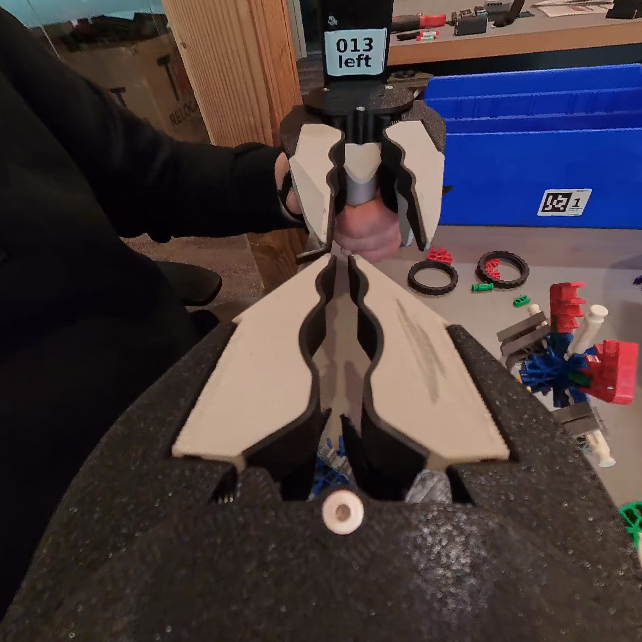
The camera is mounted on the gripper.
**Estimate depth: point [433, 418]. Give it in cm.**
7.0 centimetres

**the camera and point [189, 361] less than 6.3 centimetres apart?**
no

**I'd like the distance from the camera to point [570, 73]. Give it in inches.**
14.7 inches

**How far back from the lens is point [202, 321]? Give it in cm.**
47.5 centimetres

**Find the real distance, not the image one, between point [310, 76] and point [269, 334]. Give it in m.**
5.013 metres

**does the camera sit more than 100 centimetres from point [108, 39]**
yes

